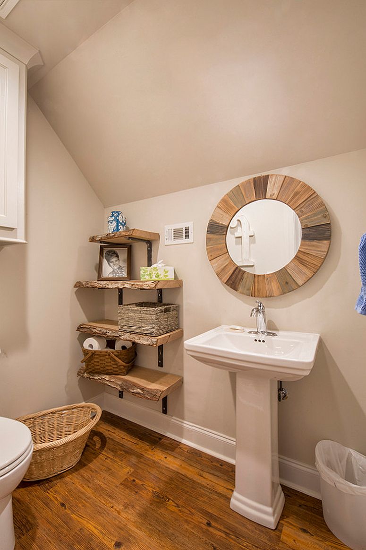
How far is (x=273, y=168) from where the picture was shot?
1526 mm

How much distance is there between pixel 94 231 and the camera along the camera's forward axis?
230 cm

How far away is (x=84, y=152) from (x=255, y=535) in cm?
258

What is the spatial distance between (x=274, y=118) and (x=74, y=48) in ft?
4.06

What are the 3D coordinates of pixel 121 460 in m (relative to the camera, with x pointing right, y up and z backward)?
(-0.40, -1.21, -1.66)

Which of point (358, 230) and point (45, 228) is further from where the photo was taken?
point (45, 228)

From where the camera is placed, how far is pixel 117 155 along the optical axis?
192 cm

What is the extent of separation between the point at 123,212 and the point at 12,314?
3.80 feet

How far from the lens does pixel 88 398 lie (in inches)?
87.0

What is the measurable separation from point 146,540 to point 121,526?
0.48ft

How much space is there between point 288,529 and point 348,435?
532 mm

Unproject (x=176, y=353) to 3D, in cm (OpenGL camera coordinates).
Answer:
(-5, -60, -194)

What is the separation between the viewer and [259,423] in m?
1.24

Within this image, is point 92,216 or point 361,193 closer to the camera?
point 361,193

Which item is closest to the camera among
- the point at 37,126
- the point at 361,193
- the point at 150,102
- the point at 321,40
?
the point at 321,40

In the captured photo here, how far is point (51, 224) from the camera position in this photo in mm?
1955

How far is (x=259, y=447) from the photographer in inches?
48.5

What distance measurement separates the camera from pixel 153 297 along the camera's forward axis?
2062 mm

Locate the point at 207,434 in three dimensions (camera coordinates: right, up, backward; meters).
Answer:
(0.17, -1.10, -1.75)

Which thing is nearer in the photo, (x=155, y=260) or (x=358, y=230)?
(x=358, y=230)

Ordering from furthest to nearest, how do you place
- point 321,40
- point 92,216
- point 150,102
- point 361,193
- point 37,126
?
point 92,216
point 37,126
point 150,102
point 361,193
point 321,40

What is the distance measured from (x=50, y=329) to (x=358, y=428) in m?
2.05

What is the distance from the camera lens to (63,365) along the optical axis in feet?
6.67
